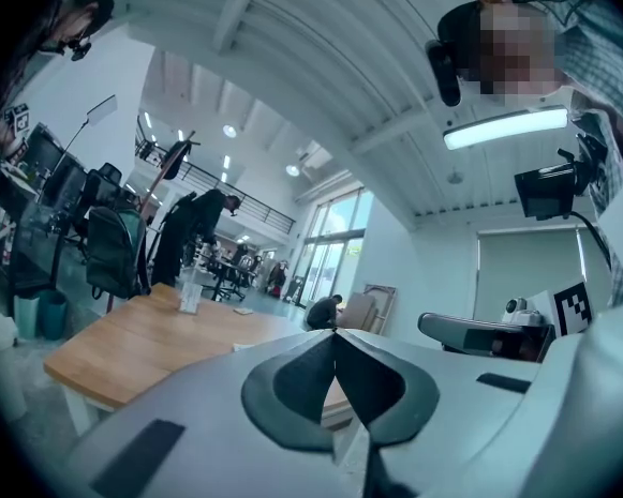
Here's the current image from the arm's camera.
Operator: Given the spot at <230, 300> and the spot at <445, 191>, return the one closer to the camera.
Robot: The spot at <445, 191>
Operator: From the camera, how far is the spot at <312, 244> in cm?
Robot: 580 centimetres
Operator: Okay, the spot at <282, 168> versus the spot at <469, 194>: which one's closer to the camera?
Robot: The spot at <469, 194>
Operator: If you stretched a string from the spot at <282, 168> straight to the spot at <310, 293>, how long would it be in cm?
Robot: 474 centimetres
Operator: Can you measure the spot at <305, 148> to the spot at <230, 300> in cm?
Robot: 485 centimetres
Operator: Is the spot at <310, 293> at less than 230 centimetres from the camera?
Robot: No
